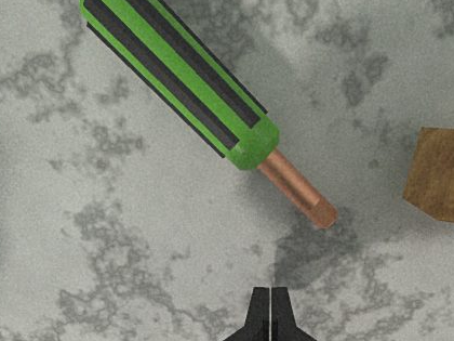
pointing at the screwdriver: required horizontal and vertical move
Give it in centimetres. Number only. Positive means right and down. -2, -8
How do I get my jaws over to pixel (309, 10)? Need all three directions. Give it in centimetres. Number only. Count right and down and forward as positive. +1, -11, +1
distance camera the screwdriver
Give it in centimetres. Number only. 9
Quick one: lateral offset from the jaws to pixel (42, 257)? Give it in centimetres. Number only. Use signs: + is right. -10
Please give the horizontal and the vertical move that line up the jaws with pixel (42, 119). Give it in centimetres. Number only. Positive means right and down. -9, -7
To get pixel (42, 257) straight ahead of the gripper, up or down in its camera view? up
